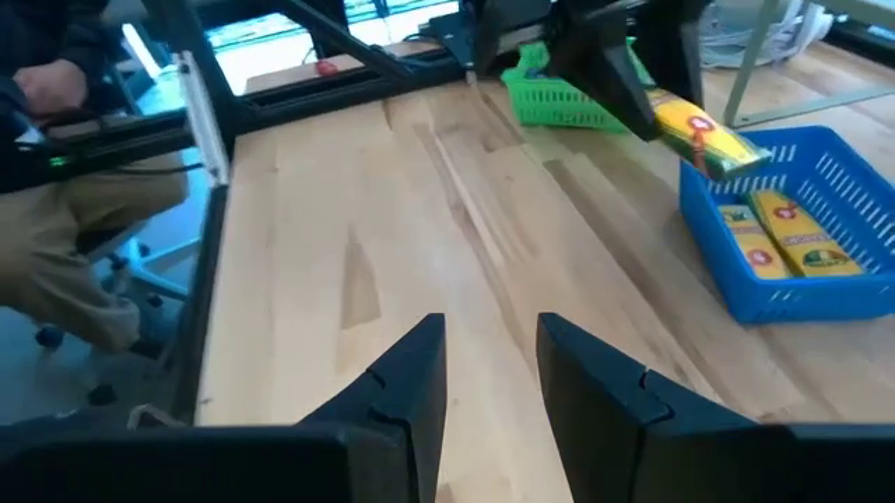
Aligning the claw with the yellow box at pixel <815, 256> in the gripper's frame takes 9 inches right and 2 inches down.
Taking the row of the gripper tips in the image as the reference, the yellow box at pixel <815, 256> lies above it.
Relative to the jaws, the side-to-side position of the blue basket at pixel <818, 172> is 10 inches right.
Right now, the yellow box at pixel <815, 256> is 12 inches from the gripper tips.
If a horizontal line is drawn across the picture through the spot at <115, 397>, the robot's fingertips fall above it.
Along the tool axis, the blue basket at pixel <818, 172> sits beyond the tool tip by 10 inches.
